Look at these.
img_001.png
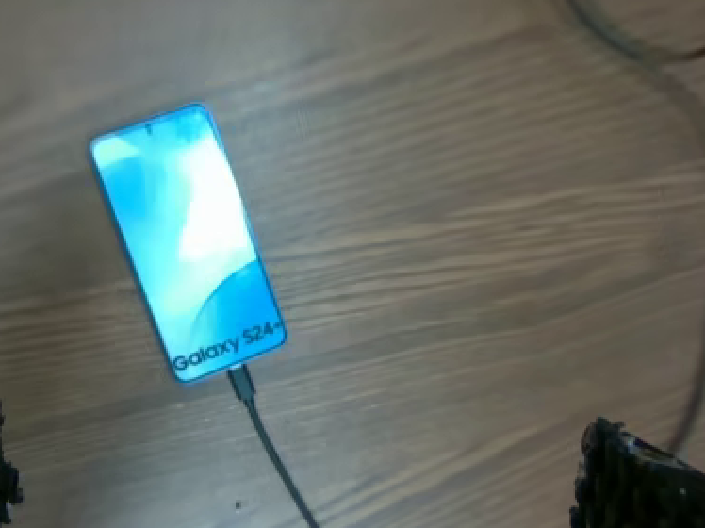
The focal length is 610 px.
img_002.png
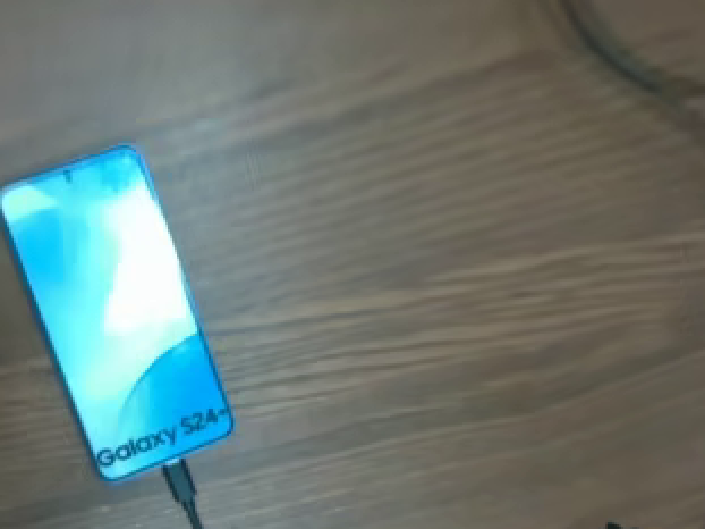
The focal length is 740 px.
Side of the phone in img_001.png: left.
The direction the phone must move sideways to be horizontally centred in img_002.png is right.
